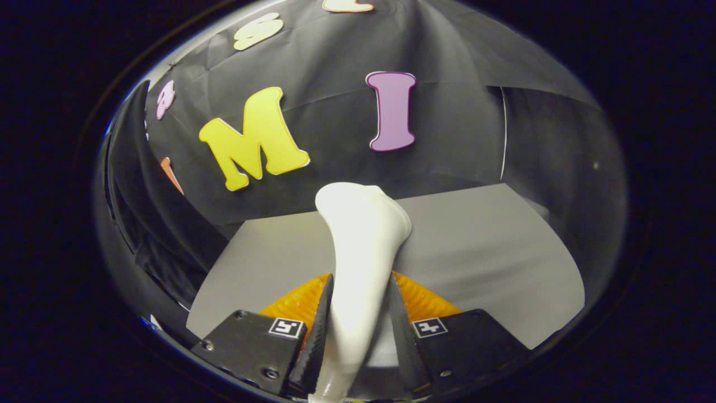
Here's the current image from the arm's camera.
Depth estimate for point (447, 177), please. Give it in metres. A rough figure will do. about 0.62 metres
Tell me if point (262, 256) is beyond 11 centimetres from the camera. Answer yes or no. yes
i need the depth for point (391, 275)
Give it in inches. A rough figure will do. about 6 inches
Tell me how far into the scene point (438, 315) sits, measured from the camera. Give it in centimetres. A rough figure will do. about 8 centimetres
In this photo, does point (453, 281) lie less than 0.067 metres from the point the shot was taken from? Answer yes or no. no
